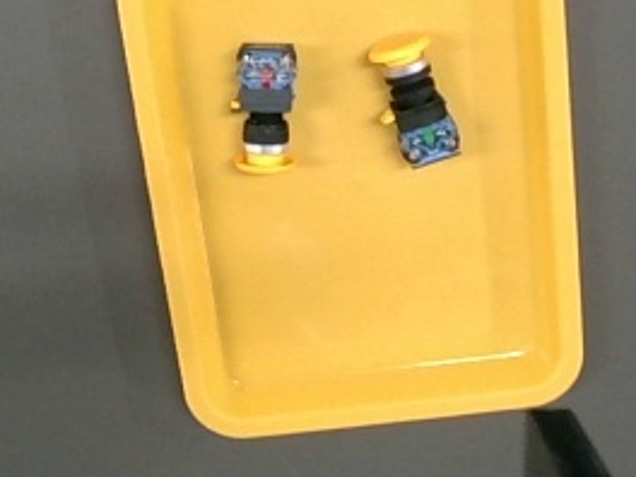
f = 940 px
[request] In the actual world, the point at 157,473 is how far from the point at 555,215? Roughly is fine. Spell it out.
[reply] Three hundred thirty-four millimetres
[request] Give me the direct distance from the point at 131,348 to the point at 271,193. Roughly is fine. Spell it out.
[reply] One hundred forty-nine millimetres
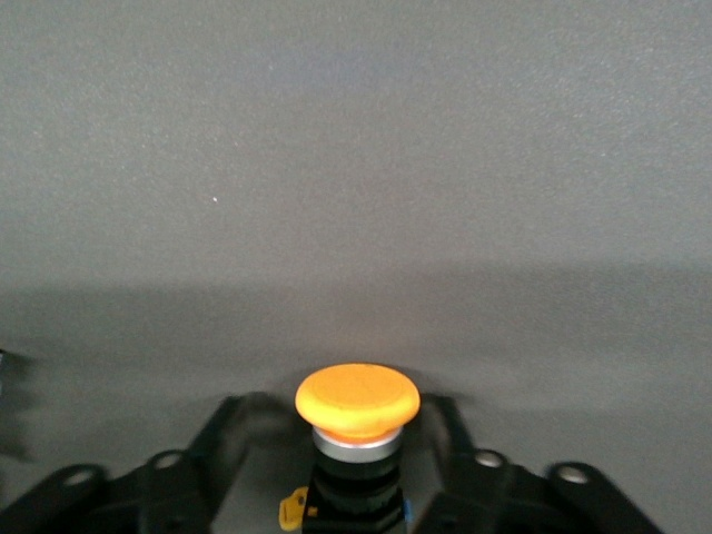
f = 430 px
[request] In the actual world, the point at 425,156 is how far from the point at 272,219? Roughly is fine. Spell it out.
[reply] Fifty-six millimetres
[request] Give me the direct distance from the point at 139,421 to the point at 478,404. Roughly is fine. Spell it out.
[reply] One hundred twenty-five millimetres
